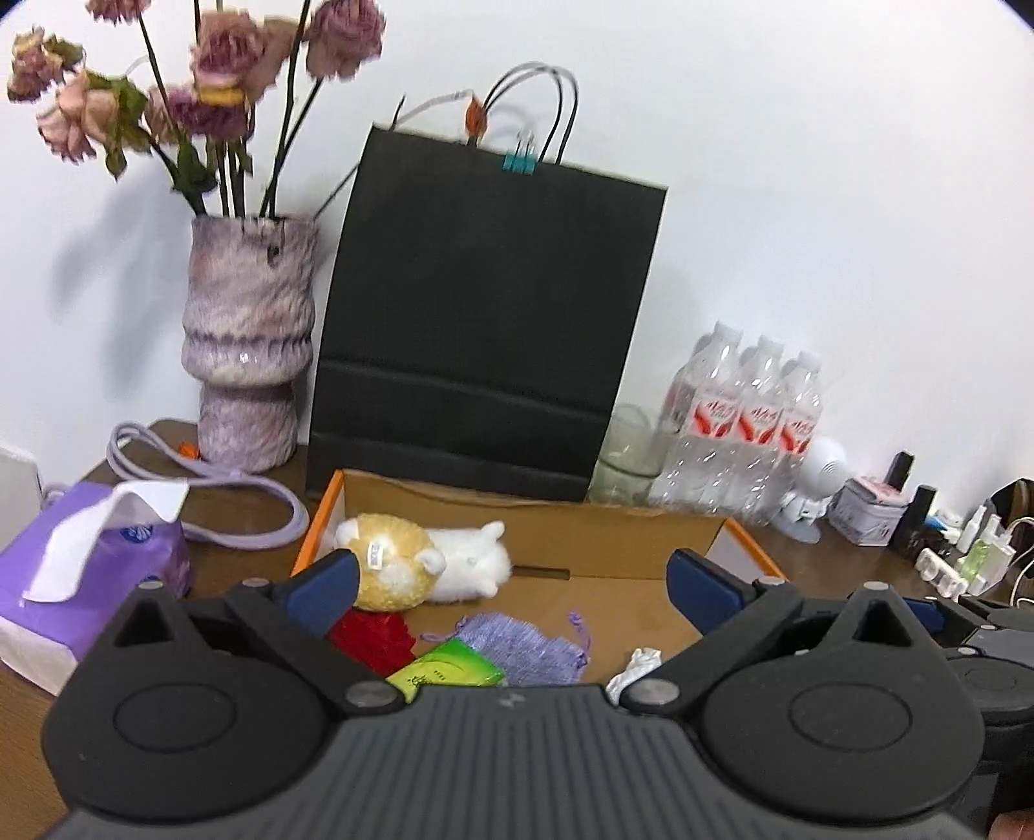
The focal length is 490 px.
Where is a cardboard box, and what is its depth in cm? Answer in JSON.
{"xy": [598, 561], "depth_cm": 38.8}
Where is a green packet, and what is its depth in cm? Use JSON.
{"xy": [450, 663], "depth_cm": 22.9}
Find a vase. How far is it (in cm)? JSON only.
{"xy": [249, 313], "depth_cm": 34.7}
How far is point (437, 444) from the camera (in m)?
0.411
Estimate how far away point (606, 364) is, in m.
0.391
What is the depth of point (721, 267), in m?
0.479
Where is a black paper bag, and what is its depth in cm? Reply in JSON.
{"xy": [486, 293], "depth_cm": 37.3}
